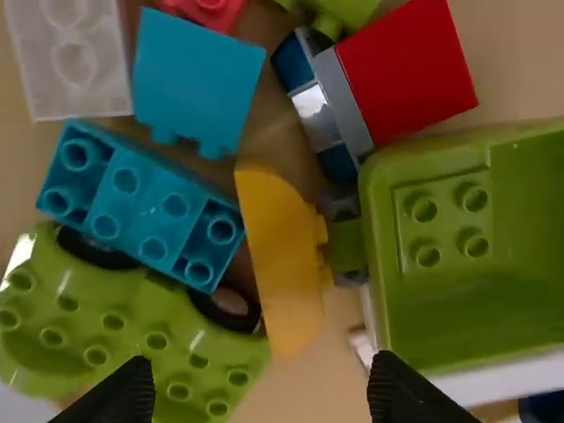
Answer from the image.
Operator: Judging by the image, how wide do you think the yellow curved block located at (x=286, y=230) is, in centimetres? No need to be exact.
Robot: 2 cm.
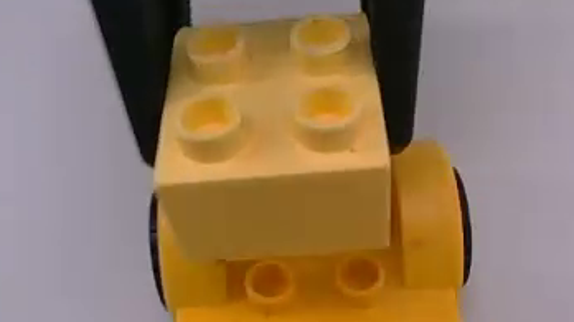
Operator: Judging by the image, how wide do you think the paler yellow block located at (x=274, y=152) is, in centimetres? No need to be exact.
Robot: 3 cm.
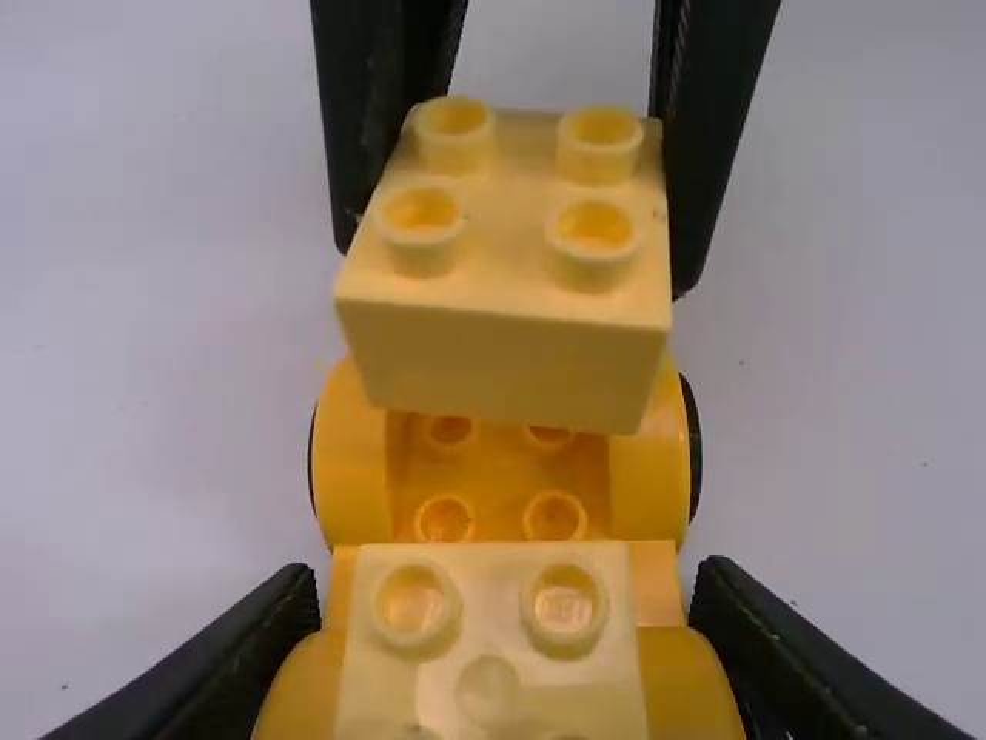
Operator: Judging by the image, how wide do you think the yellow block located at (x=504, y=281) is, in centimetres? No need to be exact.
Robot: 3 cm.
